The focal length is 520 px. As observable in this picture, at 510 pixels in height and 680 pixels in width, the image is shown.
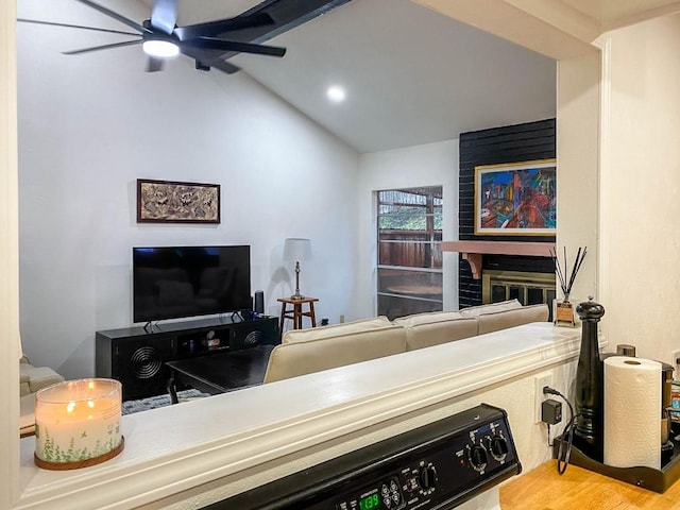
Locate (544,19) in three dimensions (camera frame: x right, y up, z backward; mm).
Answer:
(580, 667, -1479)

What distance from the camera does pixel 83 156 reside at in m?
4.75

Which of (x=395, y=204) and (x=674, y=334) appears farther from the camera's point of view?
(x=395, y=204)

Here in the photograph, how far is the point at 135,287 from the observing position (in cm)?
491

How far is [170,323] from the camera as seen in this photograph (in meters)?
5.19

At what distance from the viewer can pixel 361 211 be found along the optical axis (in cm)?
711

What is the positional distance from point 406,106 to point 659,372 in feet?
14.8

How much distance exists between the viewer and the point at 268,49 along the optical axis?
364cm

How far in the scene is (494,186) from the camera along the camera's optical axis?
17.5ft

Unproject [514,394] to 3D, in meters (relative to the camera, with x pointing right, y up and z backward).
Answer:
(0.47, -0.37, -1.40)

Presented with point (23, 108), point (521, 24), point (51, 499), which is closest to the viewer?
point (51, 499)

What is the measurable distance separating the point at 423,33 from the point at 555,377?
355 cm

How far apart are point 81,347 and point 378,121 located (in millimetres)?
3896

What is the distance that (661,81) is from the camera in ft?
6.63

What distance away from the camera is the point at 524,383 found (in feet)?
4.70

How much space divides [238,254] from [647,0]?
459 centimetres

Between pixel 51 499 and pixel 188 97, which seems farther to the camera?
pixel 188 97

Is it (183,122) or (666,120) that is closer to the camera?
(666,120)

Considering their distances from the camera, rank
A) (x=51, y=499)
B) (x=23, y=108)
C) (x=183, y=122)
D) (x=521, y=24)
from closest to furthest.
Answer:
(x=51, y=499), (x=521, y=24), (x=23, y=108), (x=183, y=122)

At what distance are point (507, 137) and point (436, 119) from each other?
2.58ft

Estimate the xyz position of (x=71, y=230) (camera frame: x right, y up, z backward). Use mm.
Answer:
(-2422, 225, -4711)

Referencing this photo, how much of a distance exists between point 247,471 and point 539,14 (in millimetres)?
1386

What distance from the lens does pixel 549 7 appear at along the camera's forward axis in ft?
4.89
